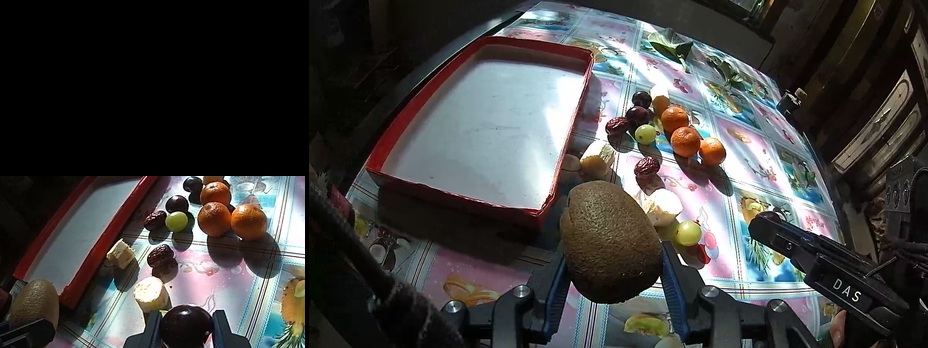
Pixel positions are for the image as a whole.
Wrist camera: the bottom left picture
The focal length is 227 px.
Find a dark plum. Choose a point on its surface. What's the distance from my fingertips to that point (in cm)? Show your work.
Where the fingertips would meet: pixel (187, 323), depth ≈ 12.9 cm
Dark plum: pixel (186, 330), depth ≈ 10.5 cm
Ahead = object depth - fingertip depth = 10.5 - 12.9 = -2.4 cm
Right of the fingertips ≈ 0.0 cm
Down from the fingertips ≈ -0.3 cm
Straight-line distance = √(ahead² + right² + down²) = √((-2.4)² + 0.0² + (-0.3)²) = 2.4 cm
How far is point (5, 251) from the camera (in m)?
1.593
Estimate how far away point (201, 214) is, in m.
0.230
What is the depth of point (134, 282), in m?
0.244
